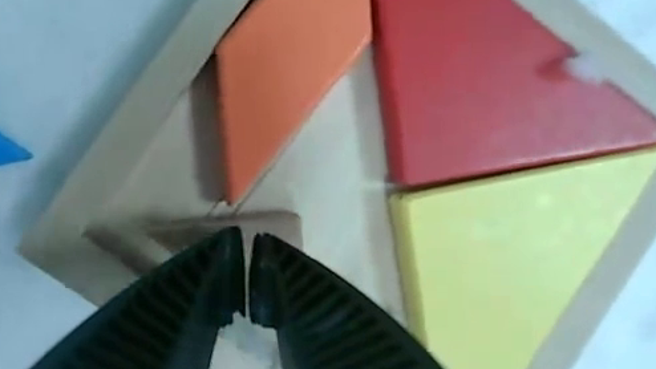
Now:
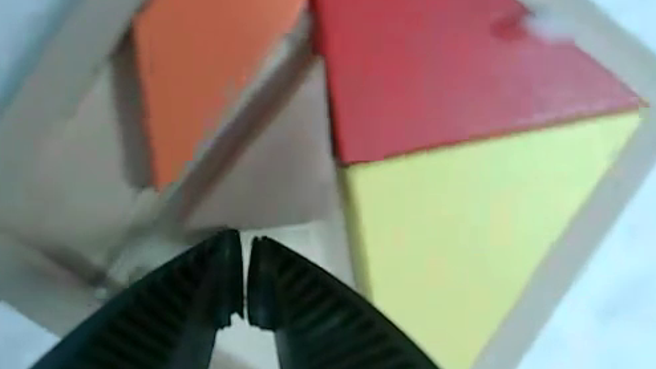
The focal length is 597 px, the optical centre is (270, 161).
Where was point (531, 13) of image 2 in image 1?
[575, 56]
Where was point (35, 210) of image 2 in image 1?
[118, 219]
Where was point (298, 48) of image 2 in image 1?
[360, 81]
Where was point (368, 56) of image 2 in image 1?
[424, 90]
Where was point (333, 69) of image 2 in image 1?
[393, 101]
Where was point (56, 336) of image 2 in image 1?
hidden
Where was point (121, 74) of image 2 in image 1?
[201, 100]
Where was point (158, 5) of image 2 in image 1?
[240, 40]
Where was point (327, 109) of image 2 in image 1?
[385, 137]
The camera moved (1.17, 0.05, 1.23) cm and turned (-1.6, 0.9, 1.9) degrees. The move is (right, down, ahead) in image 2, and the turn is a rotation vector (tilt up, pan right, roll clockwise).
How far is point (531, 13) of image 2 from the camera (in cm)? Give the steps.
In image 1: (575, 56)
Lens distortion: small
Corrected for the turn = (575, 56) rotated by (1.6, -0.9, -1.9) degrees = (561, 30)
Shift in x = 561 - 531 = 30 px
Pixels from centre = 561 - 270 = 291 px
Depth = (focal length × move right - pixels from centre × move ahead) / shift = (597 × 1.17 - 291 × 1.23) / 30 = (698.49 - 357.93) / 30 = 340.56 / 30 = 11.4 cm
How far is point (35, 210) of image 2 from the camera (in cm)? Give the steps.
In image 1: (118, 219)
Lens distortion: small
Corrected for the turn = (118, 219) rotated by (1.6, -0.9, -1.9) degrees = (110, 208)
Shift in x = 110 - 35 = 75 px
Pixels from centre = 110 - 270 = -160 px
Depth = (focal length × move right - pixels from centre × move ahead) / shift = (597 × 1.17 - (-160) × 1.23) / 75 = (698.49 - (-196.8)) / 75 = 895.29 / 75 = 11.9 cm
